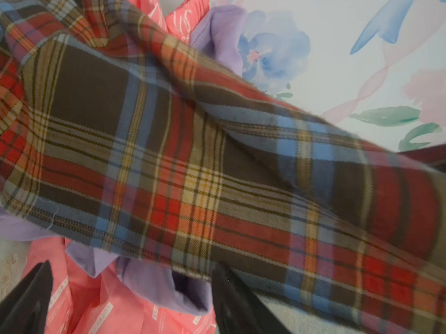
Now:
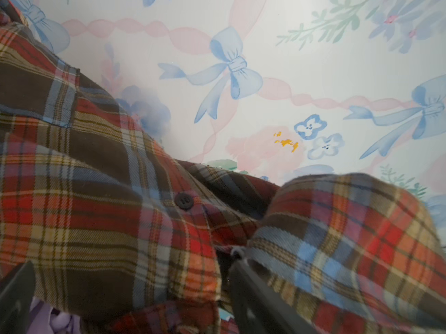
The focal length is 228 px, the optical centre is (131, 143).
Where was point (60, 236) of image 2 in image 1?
moved
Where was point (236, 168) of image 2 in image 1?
[415, 120]
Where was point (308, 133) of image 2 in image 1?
out of view
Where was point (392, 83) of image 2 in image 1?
out of view
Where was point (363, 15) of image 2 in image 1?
out of view
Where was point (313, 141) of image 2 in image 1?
out of view
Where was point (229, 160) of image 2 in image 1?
[406, 107]
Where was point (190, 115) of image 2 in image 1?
[345, 43]
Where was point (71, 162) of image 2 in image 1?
moved
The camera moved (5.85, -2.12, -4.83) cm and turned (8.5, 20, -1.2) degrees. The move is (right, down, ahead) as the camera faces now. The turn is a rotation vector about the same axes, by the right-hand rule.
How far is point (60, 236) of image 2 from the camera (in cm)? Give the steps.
Match in image 1: it moved, so can't triangulate
Depth ≈ 12.3 cm
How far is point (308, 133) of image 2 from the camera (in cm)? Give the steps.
Match in image 1: out of view, so can't triangulate
Depth ≈ 50.9 cm
